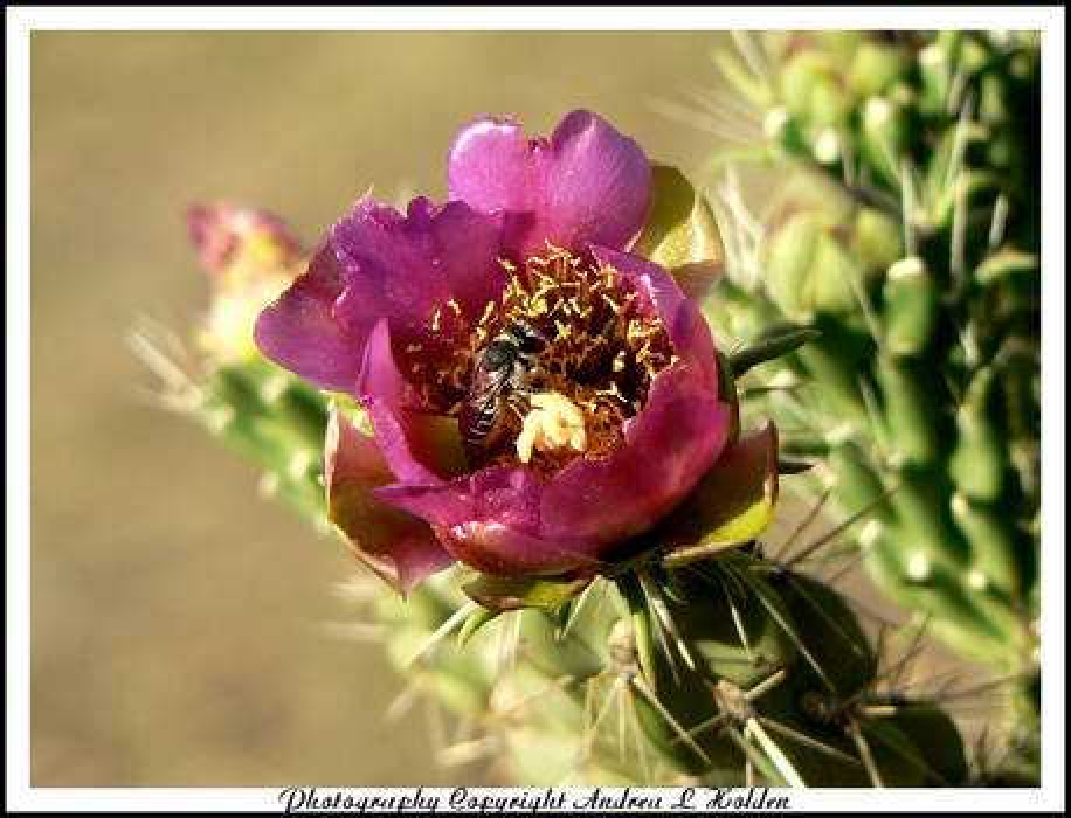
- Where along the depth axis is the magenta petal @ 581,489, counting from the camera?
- Roughly 178 millimetres
